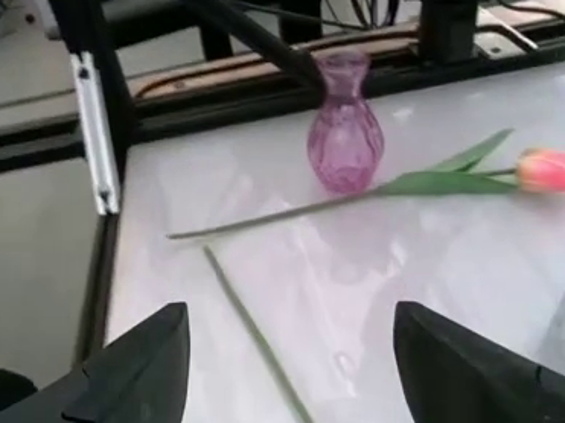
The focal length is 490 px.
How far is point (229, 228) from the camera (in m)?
0.41
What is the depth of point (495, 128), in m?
0.45
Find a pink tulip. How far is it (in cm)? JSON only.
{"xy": [547, 171], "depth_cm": 35.9}
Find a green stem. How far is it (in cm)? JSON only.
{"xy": [271, 362], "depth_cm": 31.1}
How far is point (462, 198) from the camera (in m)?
0.39
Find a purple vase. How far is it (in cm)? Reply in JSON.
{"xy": [344, 125], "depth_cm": 37.7}
